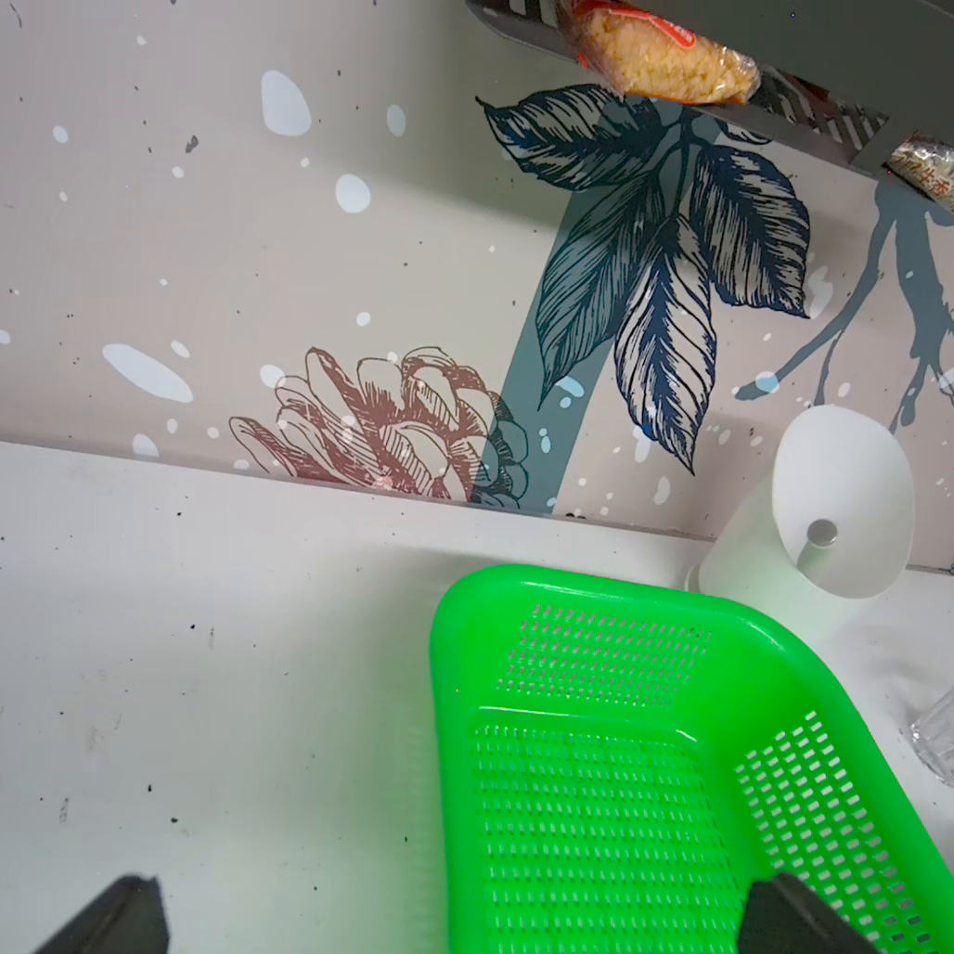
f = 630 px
Which way is the green basket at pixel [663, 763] from the gripper, left or right?
right
Along the approach direction, how far must the gripper still advance to reach the green basket? Give it in cm. No need to be exact. Spell it out.
twenty-five centimetres
